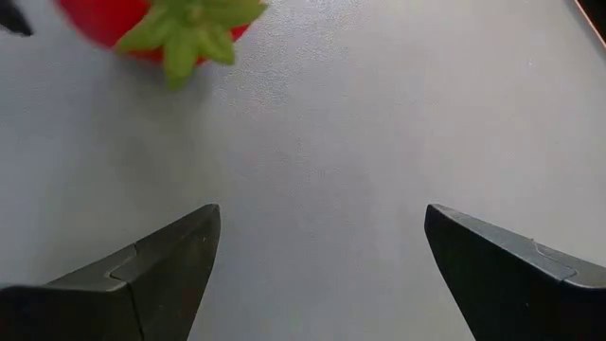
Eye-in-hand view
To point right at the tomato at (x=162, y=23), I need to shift 2.1 inches left and 2.6 inches up.
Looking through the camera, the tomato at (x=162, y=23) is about 3.5 inches away.
